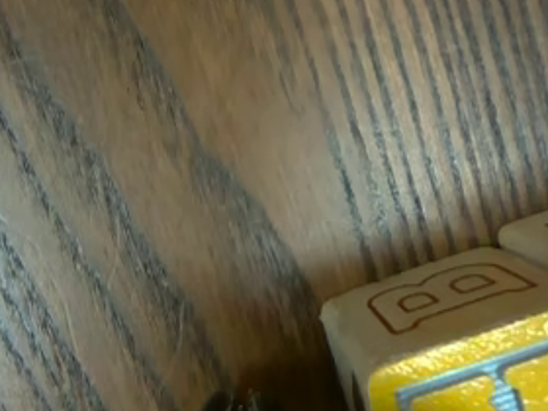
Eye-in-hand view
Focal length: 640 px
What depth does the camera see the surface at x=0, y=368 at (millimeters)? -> The depth is 98 millimeters.
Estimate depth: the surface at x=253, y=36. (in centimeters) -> Roughly 9.5 centimeters from the viewpoint.
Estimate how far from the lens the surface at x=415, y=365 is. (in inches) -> That's 2.9 inches.
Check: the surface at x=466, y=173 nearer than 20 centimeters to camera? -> yes
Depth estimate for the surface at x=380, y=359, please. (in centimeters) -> I'd estimate 7.5 centimeters.
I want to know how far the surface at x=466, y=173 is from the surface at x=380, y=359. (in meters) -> roughly 0.039 meters
